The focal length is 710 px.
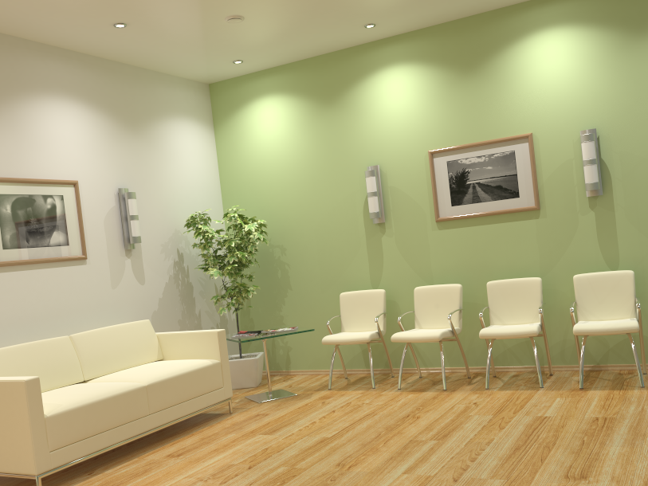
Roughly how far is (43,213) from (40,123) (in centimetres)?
76

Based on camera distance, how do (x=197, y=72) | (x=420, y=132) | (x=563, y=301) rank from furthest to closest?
(x=197, y=72) → (x=420, y=132) → (x=563, y=301)

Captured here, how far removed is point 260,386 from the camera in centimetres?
730

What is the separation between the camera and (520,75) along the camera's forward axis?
645 cm

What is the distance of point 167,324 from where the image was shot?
7.08 metres

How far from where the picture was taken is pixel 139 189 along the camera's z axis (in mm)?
6943

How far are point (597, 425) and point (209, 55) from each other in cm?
485

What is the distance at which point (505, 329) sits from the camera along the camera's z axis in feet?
19.4

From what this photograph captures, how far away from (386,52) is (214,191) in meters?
2.45

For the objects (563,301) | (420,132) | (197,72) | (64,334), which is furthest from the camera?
(197,72)

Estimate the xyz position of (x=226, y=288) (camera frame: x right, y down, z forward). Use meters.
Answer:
(-1.02, 0.47, 7.42)

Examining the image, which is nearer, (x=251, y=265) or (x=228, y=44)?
(x=228, y=44)

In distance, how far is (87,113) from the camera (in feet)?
21.2

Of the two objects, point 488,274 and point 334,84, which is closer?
point 488,274

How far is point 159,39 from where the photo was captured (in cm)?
634

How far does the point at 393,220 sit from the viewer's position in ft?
23.3

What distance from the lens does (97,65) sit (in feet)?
21.8

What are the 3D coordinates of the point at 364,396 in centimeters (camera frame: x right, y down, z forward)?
(36, 136, 624)

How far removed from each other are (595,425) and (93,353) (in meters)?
3.82

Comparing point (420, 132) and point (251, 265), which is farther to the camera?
point (251, 265)

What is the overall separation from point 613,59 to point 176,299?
4672 mm

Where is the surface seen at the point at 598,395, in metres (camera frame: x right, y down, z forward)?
(2.09, 1.16, 5.34)

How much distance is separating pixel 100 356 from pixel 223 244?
197cm
